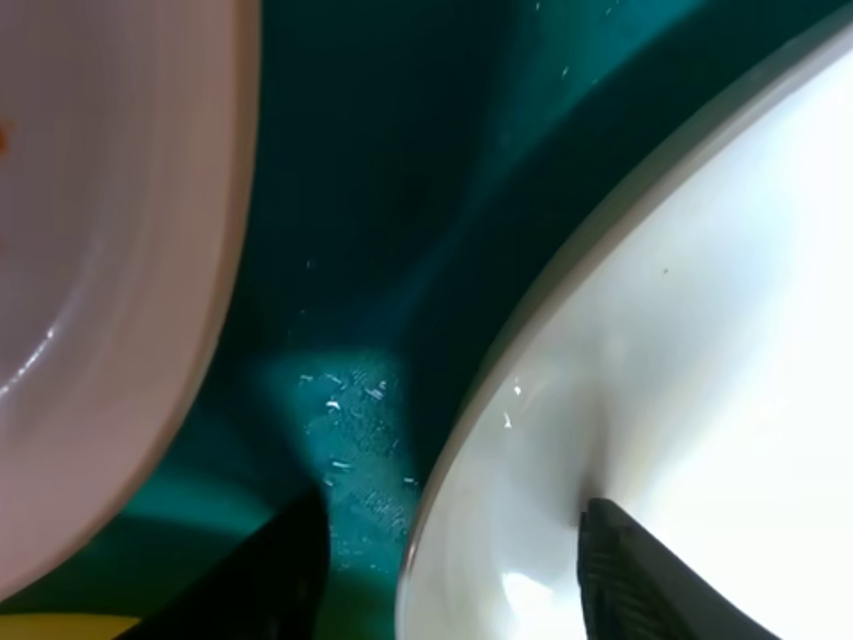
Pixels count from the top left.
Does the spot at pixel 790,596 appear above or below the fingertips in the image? Below
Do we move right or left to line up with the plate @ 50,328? Left
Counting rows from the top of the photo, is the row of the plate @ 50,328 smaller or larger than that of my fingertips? Smaller
